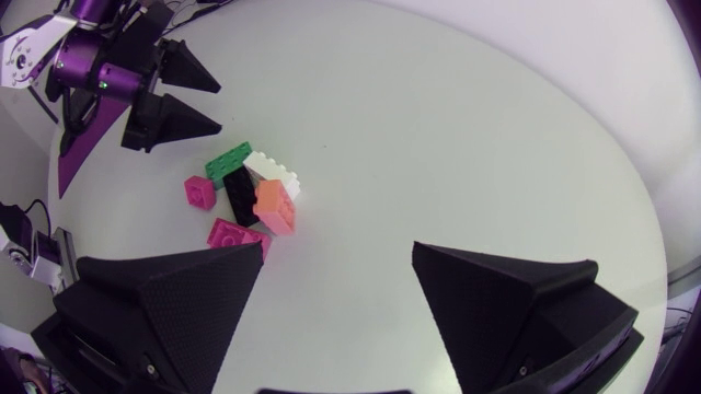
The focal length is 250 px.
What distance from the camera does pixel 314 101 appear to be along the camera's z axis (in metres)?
0.341

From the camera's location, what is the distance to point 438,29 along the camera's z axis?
44.7cm

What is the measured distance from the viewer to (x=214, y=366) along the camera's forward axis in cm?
6.0

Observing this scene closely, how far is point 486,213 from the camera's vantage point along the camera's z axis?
0.249m

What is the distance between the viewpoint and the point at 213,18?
579 mm

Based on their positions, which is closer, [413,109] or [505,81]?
[413,109]

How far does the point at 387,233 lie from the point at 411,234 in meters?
0.025

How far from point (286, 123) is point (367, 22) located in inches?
13.05

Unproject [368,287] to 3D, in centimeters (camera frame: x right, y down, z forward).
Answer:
(2.6, 9.8, 22.2)

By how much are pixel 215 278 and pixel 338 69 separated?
0.376 meters

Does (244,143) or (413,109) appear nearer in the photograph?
(244,143)

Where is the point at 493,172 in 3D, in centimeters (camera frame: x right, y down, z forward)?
(19.1, -1.5, 27.3)

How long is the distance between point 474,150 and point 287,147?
0.789 feet

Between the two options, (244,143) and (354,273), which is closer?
(354,273)

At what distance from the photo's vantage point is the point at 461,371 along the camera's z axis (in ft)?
0.200

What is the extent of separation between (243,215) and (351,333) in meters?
0.158

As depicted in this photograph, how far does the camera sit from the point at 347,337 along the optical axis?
0.200 metres

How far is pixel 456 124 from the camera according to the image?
311 mm

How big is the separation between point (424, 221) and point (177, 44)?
0.339m

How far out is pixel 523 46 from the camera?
0.372 meters

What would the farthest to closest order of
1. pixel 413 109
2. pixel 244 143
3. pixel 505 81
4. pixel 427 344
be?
1. pixel 505 81
2. pixel 413 109
3. pixel 244 143
4. pixel 427 344

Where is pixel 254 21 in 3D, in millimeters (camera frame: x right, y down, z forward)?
(-221, -417, 511)

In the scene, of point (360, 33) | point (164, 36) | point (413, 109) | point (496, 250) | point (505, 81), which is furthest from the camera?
point (164, 36)
